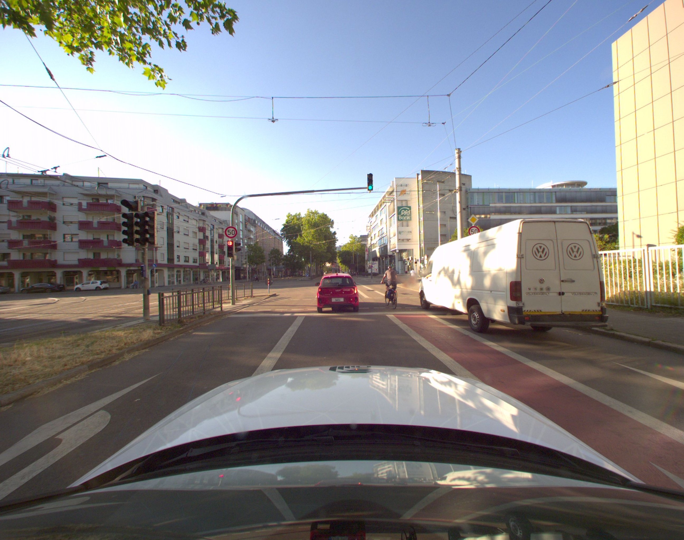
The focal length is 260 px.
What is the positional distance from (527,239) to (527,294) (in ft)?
3.56

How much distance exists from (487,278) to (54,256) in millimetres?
57145

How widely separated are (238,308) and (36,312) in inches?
433

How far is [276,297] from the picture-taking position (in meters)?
16.1

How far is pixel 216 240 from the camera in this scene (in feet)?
220

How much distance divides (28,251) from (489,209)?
87253 millimetres

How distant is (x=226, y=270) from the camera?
73401 millimetres

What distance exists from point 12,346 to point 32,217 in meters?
51.4

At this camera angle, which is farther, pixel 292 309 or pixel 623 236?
pixel 623 236

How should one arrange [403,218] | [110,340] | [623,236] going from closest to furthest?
[110,340] → [623,236] → [403,218]

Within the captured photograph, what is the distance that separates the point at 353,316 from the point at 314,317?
133 centimetres

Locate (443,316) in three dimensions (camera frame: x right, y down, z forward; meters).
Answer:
(3.31, 1.61, 8.71)

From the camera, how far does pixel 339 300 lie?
9.34m

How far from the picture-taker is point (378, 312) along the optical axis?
31.4 feet

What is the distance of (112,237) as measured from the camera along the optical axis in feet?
132

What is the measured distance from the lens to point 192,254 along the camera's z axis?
180 feet

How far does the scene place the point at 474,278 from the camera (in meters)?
6.54

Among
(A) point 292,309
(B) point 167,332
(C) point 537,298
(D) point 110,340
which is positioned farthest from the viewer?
(A) point 292,309

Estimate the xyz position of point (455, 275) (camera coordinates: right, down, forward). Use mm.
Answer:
(3241, 196, 7624)

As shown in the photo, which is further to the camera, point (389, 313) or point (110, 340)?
point (389, 313)

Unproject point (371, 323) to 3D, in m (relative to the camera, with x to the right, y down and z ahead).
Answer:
(0.72, 1.60, 7.50)

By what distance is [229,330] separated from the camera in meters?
6.96

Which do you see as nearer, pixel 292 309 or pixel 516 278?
pixel 516 278
